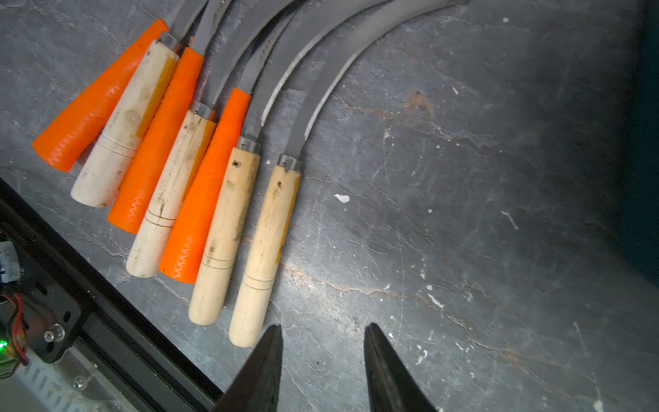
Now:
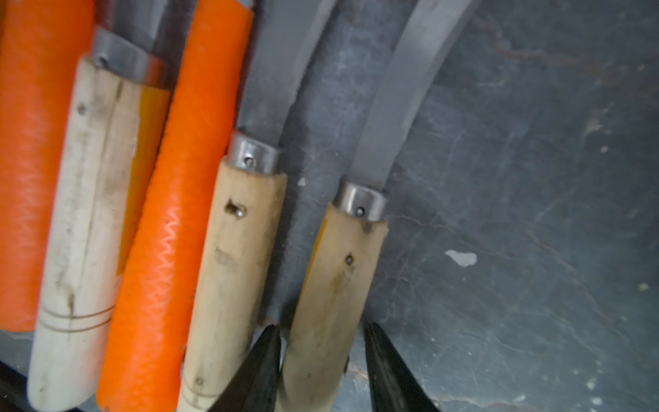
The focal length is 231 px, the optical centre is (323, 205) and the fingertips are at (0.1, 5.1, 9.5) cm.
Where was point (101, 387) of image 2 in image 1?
[162, 261]
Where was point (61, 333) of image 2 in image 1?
[153, 225]
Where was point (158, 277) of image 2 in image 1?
[200, 198]
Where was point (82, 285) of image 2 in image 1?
[168, 200]
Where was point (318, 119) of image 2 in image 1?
[275, 135]
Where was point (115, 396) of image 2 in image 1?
[169, 264]
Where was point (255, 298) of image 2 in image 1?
[242, 209]
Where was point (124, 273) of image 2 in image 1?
[185, 199]
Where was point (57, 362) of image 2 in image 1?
[147, 241]
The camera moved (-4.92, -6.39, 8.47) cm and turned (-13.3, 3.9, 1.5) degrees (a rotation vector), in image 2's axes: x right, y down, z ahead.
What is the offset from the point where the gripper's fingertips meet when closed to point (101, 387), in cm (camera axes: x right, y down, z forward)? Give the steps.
In image 1: (162, 261)
Lens distortion: small
Corrected for the turn = (162, 261) rotated by (13.3, -3.9, -1.5) degrees = (144, 212)
Shift in y = 212 - 387 = -175 px
Pixels from centre = 212 - 205 = 7 px
Depth = (focal length × move down - pixels from centre × move ahead) / shift = (231 × (-6.39) - 7 × 8.47) / (-175) = (-1476.09 - 59.29) / (-175) = -1535.38 / (-175) = 8.8 cm
Right of the camera ≈ -8.5 cm
Down from the camera ≈ 6.5 cm
Offset = (right, down, depth) - fingertips = (-8.5, 6.5, 8.8) - (0.1, 5.1, 9.5) = (-8.6, 1.4, -0.7) cm
Would closing now pinch that exact spot? no
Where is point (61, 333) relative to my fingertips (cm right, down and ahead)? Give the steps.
In image 1: (153, 225)
Lens distortion: small
Corrected for the turn = (153, 225) rotated by (13.3, -3.9, -1.5) degrees = (126, 176)
Shift in y = 176 - 333 = -157 px
Pixels from centre = 176 - 205 = -29 px
Depth = (focal length × move down - pixels from centre × move ahead) / shift = (231 × (-6.39) - (-29) × 8.47) / (-157) = (-1476.09 - (-245.63)) / (-157) = -1230.46 / (-157) = 7.8 cm
Right of the camera ≈ -8.9 cm
Down from the camera ≈ 4.1 cm
Offset = (right, down, depth) - fingertips = (-8.9, 4.1, 7.8) - (0.1, 5.1, 9.5) = (-9.0, -1.0, -1.7) cm
Would closing now pinch that exact spot? no
